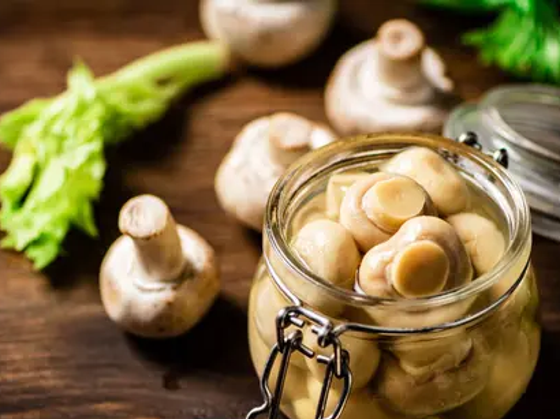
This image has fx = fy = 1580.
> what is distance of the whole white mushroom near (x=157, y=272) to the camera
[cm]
55.1 cm
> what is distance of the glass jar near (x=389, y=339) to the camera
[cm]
47.8 cm
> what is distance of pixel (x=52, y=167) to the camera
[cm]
60.3 cm
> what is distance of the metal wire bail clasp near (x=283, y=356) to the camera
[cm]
48.4 cm
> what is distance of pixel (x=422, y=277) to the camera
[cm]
46.9 cm
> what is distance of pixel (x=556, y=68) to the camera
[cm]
64.9 cm
